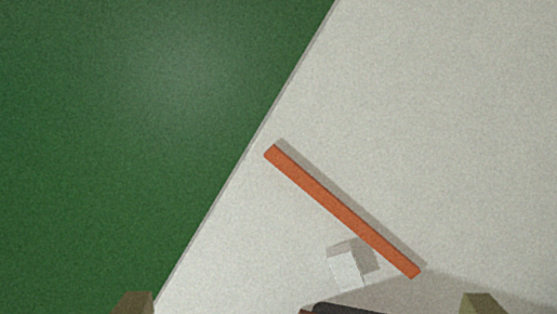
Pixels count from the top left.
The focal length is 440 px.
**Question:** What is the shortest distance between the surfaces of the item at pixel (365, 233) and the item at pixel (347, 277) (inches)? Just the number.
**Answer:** 0.6

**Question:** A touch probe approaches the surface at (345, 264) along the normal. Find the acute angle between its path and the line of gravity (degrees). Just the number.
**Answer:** 0

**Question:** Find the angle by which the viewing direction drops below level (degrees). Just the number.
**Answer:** 65

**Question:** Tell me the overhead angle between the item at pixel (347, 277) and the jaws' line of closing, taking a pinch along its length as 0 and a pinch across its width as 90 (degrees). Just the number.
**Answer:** 67

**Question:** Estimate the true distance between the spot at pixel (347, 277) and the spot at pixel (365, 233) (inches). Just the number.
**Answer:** 2.2

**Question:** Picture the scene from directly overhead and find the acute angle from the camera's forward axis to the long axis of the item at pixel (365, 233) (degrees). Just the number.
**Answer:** 48

